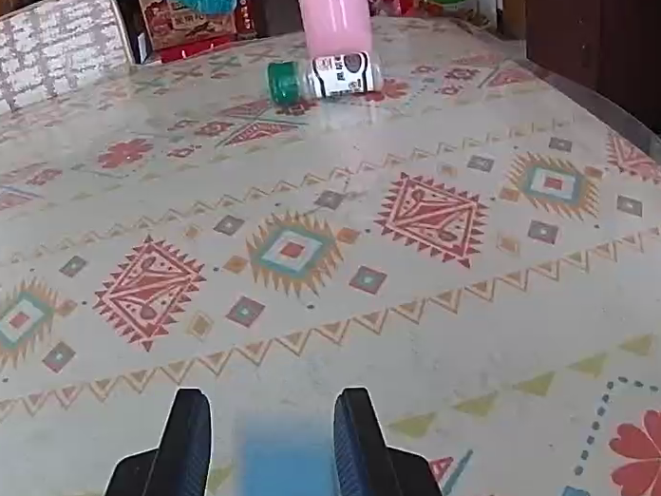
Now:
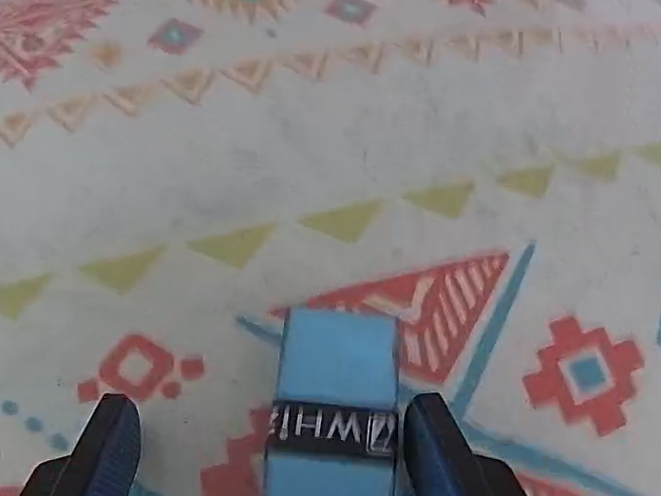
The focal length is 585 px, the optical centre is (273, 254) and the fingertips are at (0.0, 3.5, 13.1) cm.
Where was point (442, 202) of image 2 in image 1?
[412, 427]
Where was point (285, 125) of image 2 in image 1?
[316, 382]
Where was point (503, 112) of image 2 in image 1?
[469, 354]
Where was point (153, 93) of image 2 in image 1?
[231, 357]
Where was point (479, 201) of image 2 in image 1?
[438, 424]
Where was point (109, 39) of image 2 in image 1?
[201, 312]
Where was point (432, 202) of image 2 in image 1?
[405, 428]
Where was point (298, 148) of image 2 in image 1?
[322, 396]
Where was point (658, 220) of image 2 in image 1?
[577, 420]
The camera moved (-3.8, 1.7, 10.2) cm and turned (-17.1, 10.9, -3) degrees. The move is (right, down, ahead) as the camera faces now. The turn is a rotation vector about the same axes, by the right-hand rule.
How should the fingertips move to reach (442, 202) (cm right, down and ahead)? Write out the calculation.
In image 1: (412, 427)
Lens distortion: small
Corrected for the turn = (412, 427) rotated by (17.1, -10.9, 3) degrees = (290, 249)
Parallax in x = 290 - 442 = -152 px
Pixels from centre = 290 - 273 = 17 px
Depth = (focal length * move right - pixels from centre * move ahead) / parallax = (585 * (-3.8) - 17 * 10.2) / (-152) = (-2223 - 173.4) / (-152) = -2396.4 / (-152) = 15.8 cm
Right of the camera ~ 4.7 cm
Down from the camera ~ -1.4 cm
From the fingertips = (right, down, depth) - fingertips = (4.7, -1.4, 15.8) - (0.0, 3.5, 13.1) = (4.7, -4.9, 2.7) cm
If I closed now, would that point be between the fingertips? no
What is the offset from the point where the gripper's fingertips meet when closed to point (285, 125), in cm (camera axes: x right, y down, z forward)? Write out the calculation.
In image 1: (316, 382)
Lens distortion: small
Corrected for the turn = (316, 382) rotated by (17.1, -10.9, 3) degrees = (202, 204)
Parallax in x = 202 - 285 = -83 px
Pixels from centre = 202 - 273 = -71 px
Depth = (focal length * move right - pixels from centre * move ahead) / parallax = (585 * (-3.8) - (-71) * 10.2) / (-83) = (-2223 - (-724.2)) / (-83) = -1498.8 / (-83) = 18.1 cm
Right of the camera = (x - centre x) * depth / focal length = (285 - 273) * 18.1 / 585 = 0.4 cm
Down from the camera = (y - centre y) * depth / focal length = (125 - 254) * 18.1 / 585 = -4.0 cm
From the fingertips = (right, down, depth) - fingertips = (0.4, -4.0, 18.1) - (0.0, 3.5, 13.1) = (0.4, -7.5, 5.0) cm
If I closed now, would that point be between the fingertips? no
